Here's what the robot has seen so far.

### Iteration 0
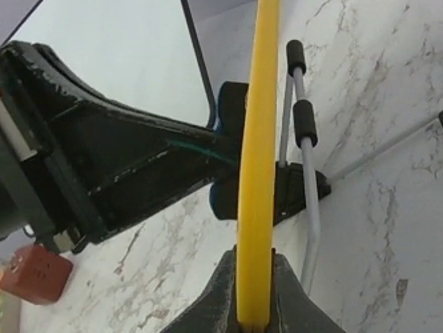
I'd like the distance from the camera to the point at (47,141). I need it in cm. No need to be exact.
24 cm
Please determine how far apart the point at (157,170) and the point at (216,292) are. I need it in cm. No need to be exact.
16 cm

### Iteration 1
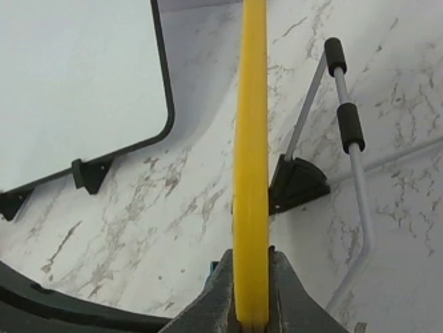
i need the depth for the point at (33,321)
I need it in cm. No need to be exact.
19 cm
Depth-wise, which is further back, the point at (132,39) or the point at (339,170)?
the point at (132,39)
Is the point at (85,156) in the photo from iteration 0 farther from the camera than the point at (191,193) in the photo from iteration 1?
no
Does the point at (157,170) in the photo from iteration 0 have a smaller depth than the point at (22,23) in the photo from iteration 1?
yes

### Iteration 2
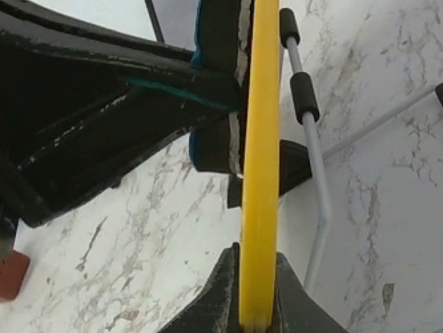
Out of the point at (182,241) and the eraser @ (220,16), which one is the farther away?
the point at (182,241)
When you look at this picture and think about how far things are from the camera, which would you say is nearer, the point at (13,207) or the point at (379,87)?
the point at (13,207)
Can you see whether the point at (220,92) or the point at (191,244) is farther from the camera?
the point at (191,244)

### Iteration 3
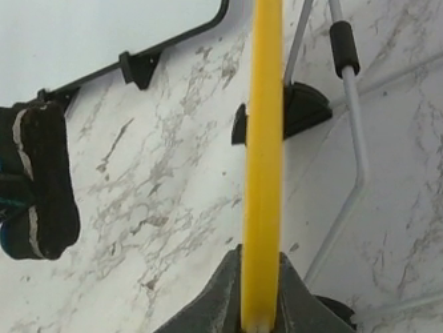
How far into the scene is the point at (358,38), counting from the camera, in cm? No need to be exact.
37 cm
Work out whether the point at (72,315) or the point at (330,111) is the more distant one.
the point at (72,315)
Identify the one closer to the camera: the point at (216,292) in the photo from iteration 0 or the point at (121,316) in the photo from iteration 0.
the point at (216,292) in the photo from iteration 0
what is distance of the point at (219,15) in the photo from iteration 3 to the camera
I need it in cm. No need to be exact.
46 cm
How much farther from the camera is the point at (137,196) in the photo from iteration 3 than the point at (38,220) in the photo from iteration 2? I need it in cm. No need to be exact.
28 cm
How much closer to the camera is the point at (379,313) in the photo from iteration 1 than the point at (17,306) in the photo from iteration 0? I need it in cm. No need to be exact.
45 cm
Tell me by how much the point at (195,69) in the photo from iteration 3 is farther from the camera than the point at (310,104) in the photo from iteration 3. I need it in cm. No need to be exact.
14 cm
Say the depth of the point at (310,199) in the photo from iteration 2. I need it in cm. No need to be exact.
35 cm
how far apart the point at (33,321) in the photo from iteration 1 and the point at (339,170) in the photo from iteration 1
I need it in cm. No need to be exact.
25 cm
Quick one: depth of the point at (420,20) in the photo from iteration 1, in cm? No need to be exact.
43 cm
